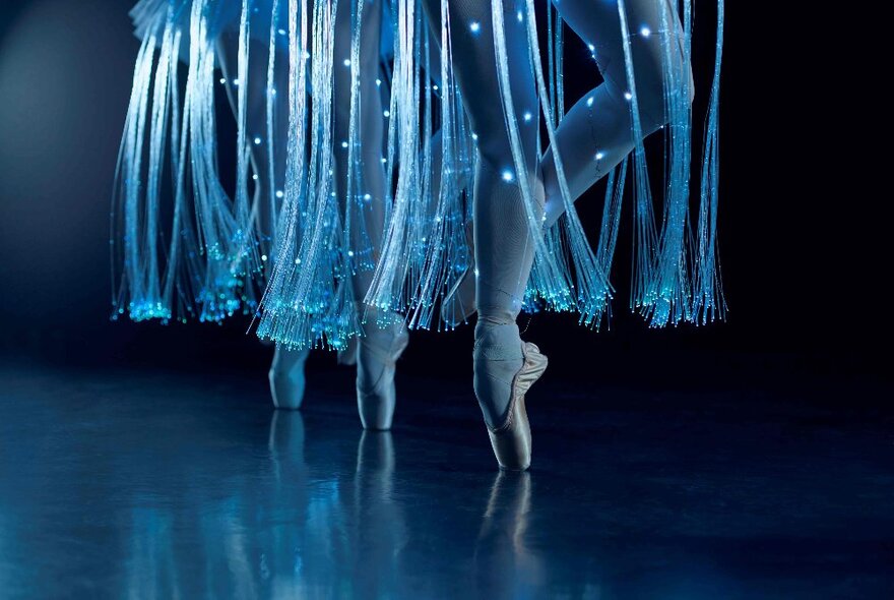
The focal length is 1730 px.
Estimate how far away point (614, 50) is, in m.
2.643
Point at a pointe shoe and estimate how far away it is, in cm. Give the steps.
Pixel: (517, 415)
Opposite edges: (507, 470), (532, 344)
Span in the image = √((532 - 507)² + (470 - 344)²) = 128 px
Real span ≈ 20.0 cm
Depth = focal length · real span / span in the image = 1730 · 20.0 / 128 = 270.3 cm
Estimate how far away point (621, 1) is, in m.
2.577
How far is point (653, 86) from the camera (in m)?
2.624
